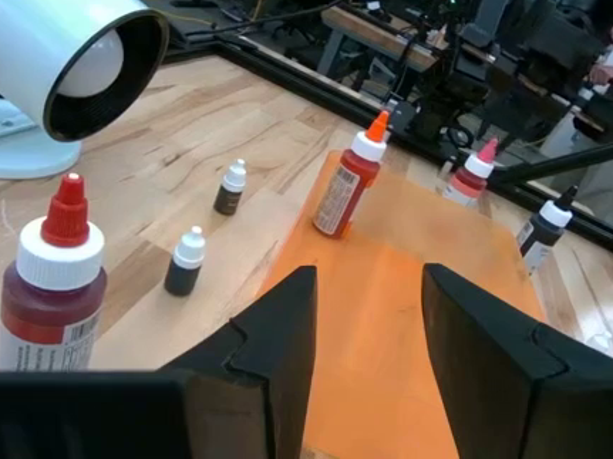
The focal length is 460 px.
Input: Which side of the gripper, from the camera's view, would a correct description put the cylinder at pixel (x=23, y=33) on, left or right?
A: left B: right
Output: A: left
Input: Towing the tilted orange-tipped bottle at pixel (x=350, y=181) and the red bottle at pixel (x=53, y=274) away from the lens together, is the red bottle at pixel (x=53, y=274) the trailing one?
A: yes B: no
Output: A: yes
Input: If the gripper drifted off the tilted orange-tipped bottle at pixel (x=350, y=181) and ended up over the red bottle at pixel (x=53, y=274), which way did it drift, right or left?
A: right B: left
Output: B: left
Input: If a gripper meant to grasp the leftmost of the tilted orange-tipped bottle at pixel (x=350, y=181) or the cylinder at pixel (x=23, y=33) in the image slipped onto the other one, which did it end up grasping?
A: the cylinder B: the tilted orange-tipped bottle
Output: B: the tilted orange-tipped bottle
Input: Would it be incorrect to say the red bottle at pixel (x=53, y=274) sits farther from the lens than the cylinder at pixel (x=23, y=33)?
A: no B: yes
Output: B: yes
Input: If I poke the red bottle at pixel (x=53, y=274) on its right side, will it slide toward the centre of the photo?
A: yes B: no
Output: B: no
